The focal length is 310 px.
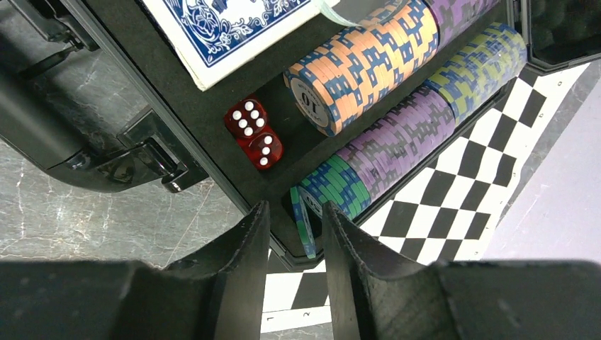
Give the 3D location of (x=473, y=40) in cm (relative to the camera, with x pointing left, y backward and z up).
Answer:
(-10.5, -18.3, 7.9)

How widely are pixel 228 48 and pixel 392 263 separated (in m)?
0.092

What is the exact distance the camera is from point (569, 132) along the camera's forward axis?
0.410m

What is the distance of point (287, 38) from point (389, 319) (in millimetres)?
112

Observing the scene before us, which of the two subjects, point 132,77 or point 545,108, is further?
point 545,108

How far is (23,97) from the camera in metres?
0.119

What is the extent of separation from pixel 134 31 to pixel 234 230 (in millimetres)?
75

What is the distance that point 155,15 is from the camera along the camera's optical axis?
0.100 m

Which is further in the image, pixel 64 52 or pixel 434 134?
pixel 434 134

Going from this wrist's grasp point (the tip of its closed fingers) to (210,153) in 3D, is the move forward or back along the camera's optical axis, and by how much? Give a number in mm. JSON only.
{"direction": "back", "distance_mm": 20}

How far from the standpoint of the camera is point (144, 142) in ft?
0.404

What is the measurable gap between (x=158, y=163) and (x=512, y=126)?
36.1 centimetres

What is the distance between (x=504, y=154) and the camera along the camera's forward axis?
0.347m

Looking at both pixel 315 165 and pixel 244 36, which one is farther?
pixel 315 165

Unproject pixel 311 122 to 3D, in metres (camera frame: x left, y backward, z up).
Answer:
(-0.007, -0.164, 0.026)

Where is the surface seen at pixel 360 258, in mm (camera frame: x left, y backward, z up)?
(-16, -78, -22)

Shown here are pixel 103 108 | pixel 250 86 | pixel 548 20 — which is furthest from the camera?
pixel 548 20

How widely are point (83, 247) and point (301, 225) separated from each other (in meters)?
0.123

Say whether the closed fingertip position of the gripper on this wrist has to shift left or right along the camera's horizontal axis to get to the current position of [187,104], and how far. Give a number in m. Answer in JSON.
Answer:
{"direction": "left", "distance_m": 0.042}

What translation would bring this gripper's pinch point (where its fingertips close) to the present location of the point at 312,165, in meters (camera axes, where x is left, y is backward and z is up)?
(-0.009, -0.008, 0.020)

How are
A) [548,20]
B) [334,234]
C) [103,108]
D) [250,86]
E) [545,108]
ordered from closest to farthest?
[334,234]
[250,86]
[103,108]
[548,20]
[545,108]

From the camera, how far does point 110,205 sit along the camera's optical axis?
168mm

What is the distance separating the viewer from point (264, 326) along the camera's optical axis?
0.837 ft

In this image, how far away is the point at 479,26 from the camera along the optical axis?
180mm

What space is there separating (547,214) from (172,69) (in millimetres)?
483

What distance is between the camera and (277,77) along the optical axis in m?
0.151

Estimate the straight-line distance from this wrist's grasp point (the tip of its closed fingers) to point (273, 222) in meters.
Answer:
0.018
